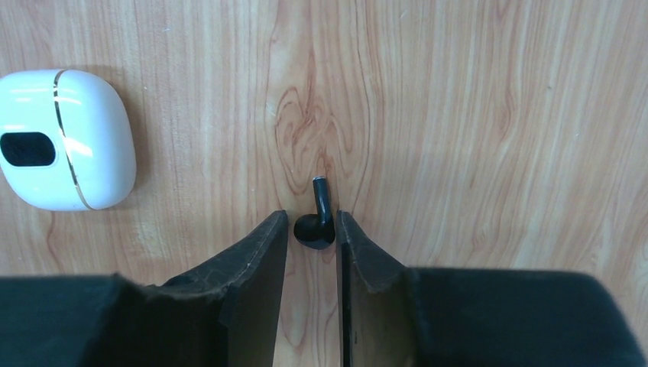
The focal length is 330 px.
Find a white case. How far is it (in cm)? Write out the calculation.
Pixel: (61, 103)
Endpoints: (68, 69), (68, 209)
Apparent size = 209 - 69 = 140 px
Physical size: about 5.2 cm
Depth = focal length * physical size / apparent size = 330 * 5.2 / 140 = 12.3 cm
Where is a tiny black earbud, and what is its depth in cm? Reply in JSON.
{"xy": [313, 225], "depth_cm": 14.8}
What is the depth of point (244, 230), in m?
0.153
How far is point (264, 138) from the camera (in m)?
0.141
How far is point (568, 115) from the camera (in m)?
0.145
